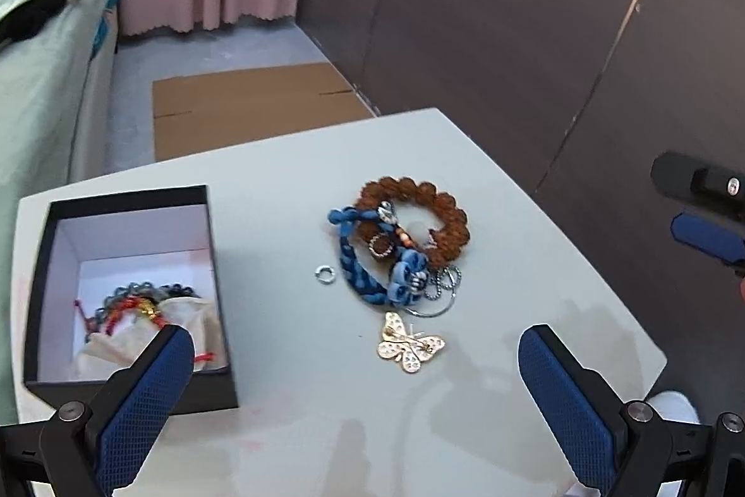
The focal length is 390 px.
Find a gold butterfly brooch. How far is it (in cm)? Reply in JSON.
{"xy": [409, 345], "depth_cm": 22.9}
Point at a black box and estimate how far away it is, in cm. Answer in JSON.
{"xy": [126, 300], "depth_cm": 20.0}
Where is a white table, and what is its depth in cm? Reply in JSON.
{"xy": [299, 458], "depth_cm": 17.3}
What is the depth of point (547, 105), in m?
0.648
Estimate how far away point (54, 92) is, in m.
0.388
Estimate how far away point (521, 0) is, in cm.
63.0
